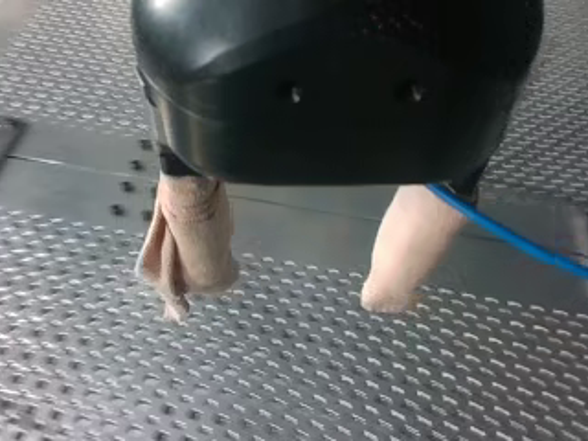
**How much farther from the camera is the point at (67, 43) than the point at (414, 329) (m)? Just the number.**
0.202

**Say the depth of the point at (63, 274). Use m. Just the number.**
0.482

**depth of the point at (256, 232)
Use m. Just the number.**
0.524

